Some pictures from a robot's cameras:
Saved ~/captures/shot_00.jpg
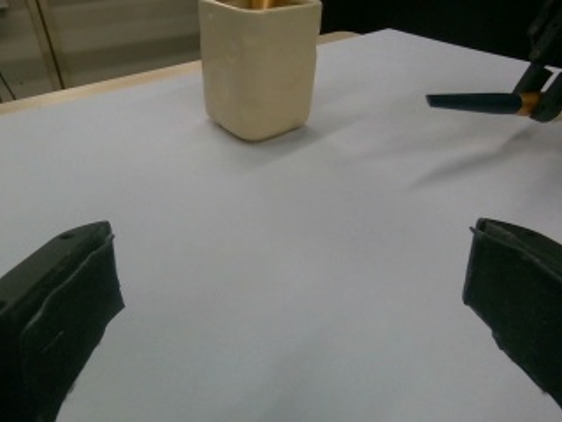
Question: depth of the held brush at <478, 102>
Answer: 306 mm

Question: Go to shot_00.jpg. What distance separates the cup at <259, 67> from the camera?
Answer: 292 mm

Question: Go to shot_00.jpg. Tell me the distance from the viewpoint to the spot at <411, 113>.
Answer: 410 mm

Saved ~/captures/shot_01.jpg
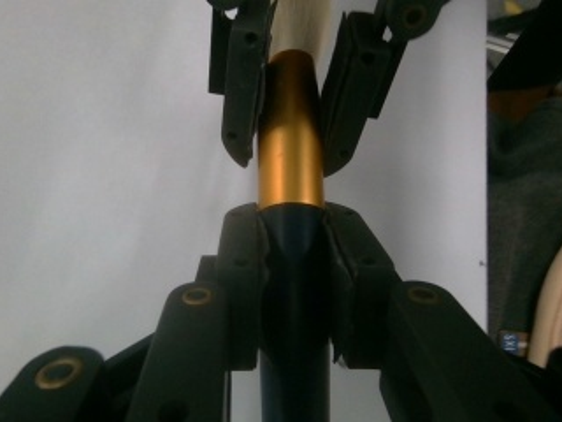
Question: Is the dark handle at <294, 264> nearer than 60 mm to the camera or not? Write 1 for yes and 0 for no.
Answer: 0

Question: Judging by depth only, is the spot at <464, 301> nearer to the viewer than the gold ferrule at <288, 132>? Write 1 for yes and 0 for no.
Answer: 0

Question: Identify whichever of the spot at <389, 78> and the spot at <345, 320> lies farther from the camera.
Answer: the spot at <389, 78>

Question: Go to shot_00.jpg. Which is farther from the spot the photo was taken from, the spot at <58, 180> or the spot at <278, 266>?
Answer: the spot at <58, 180>

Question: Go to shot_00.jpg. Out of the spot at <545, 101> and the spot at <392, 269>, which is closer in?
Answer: the spot at <392, 269>

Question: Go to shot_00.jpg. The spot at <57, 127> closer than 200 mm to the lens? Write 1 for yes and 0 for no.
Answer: 0

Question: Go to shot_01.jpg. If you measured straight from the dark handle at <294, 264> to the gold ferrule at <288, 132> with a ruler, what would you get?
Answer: 30 mm

